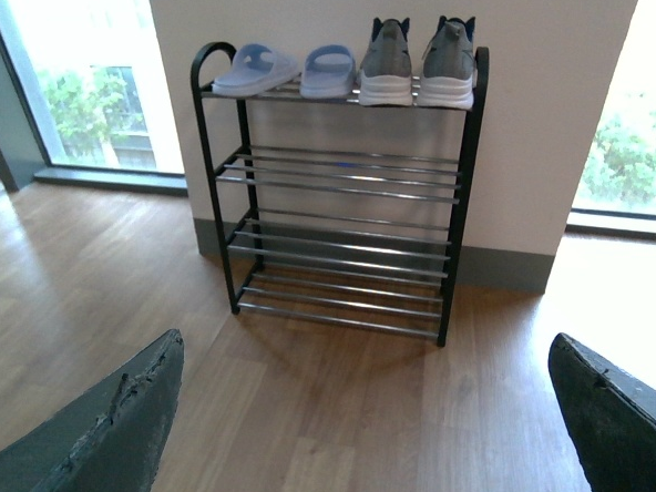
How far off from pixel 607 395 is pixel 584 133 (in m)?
0.994

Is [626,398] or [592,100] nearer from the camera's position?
[626,398]

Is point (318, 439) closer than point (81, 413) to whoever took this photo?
No

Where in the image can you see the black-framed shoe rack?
(458,174)

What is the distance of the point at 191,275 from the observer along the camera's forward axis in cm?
123.7

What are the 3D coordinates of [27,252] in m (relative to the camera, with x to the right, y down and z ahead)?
(-0.932, 0.019, 1.361)

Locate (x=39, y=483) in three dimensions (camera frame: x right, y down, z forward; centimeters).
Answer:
(-3.8, 3.1, 5.8)

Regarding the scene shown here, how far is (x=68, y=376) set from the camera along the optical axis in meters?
0.950

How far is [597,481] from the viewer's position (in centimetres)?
8.3

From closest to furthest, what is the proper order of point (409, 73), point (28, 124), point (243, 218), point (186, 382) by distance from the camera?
point (409, 73)
point (186, 382)
point (243, 218)
point (28, 124)

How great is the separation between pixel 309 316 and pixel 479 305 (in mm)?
420

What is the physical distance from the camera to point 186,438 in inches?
31.88

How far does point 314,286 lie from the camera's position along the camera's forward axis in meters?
1.144

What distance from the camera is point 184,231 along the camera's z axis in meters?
1.443

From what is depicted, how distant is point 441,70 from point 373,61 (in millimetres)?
113

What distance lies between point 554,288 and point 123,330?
1.084m

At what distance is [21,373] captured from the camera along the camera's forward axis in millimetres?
960

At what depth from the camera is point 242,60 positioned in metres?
0.810
